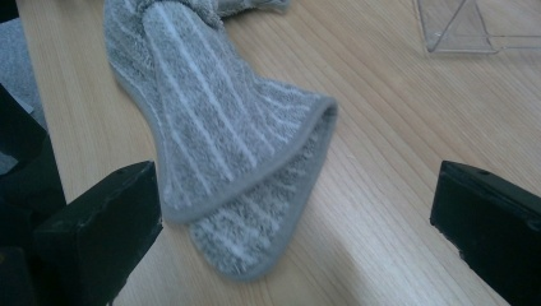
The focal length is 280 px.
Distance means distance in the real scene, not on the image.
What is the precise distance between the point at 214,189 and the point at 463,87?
18.7 cm

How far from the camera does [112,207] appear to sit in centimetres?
6.3

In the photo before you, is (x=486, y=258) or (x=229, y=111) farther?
(x=229, y=111)

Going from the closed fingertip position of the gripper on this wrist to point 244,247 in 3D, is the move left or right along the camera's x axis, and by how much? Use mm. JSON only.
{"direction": "left", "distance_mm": 22}

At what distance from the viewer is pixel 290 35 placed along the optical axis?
0.230 m

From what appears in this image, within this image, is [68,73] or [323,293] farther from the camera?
[68,73]

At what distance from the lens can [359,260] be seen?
0.152 metres

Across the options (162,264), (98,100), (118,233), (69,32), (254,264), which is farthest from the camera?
(69,32)

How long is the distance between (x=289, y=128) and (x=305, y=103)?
0.073 feet

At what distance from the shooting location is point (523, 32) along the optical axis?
21.4 centimetres

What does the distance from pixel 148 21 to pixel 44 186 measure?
0.715 ft

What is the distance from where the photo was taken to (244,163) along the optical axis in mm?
141

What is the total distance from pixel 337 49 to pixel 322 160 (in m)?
0.098

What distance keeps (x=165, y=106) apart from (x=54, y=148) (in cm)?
10.9

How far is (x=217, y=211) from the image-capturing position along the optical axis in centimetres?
14.2

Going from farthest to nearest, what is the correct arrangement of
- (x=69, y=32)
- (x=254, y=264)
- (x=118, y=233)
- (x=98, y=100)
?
(x=69, y=32), (x=98, y=100), (x=254, y=264), (x=118, y=233)

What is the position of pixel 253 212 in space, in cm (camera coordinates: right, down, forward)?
(-0.9, 3.2, 14.7)

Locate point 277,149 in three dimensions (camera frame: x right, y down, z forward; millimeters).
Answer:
(4, -1, 150)

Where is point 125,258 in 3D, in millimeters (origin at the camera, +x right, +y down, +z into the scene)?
(-35, 26, 68)

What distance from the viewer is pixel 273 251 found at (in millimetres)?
142

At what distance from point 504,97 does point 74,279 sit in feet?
0.824

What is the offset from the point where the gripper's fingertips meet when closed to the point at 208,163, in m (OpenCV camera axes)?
(-0.040, -0.001, 0.029)

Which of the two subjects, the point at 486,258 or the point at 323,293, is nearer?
the point at 486,258

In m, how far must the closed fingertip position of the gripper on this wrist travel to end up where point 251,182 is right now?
0.033

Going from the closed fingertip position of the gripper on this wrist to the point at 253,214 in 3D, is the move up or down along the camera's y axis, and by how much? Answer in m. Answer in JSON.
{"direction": "down", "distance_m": 0.026}

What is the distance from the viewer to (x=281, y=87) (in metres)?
0.192

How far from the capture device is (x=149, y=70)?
0.187m
